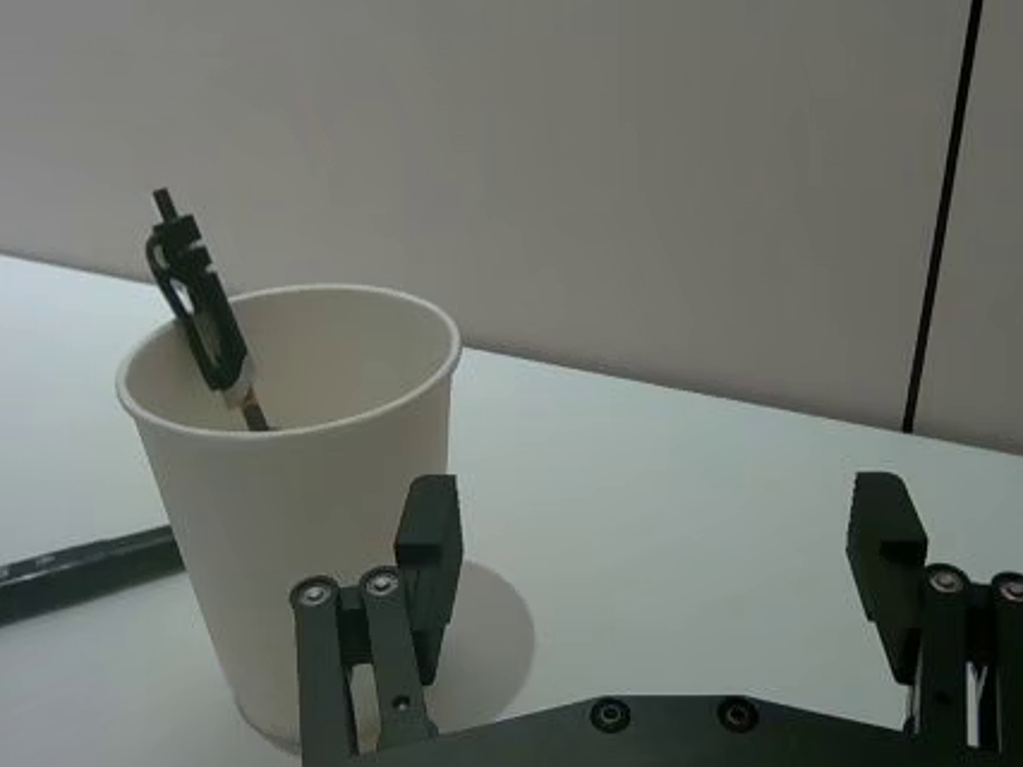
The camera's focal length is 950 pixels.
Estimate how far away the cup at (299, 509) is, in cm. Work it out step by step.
Actual span ≈ 7.2 cm
Edge pixels: (183, 554), (447, 454)
Apparent span = √((447 - 183)² + (554 - 454)²) = 282 px
Distance = focal length × actual span / apparent span = 950 × 7.2 / 282 = 24.3 cm
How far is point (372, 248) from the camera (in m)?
0.521
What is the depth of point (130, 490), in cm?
38.9
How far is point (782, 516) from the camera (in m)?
0.383
